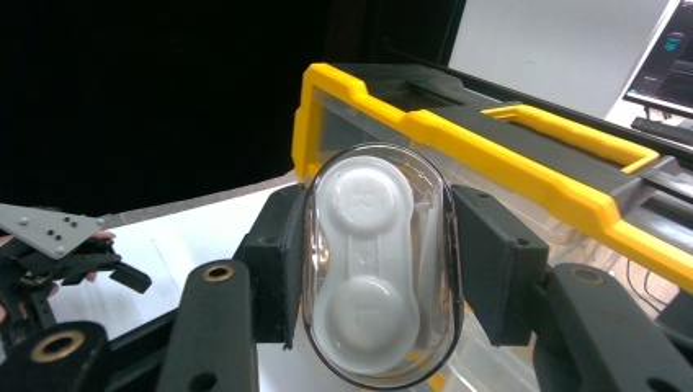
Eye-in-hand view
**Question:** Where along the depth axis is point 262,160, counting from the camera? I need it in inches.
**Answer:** roughly 60.6 inches

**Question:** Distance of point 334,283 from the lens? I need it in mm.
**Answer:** roughly 86 millimeters

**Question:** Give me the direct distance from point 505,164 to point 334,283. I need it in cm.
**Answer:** roughly 14.9 centimeters

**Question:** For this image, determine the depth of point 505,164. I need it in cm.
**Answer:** roughly 19.7 centimeters

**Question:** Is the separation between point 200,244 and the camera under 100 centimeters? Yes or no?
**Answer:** yes

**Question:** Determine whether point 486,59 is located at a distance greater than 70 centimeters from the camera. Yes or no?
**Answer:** yes

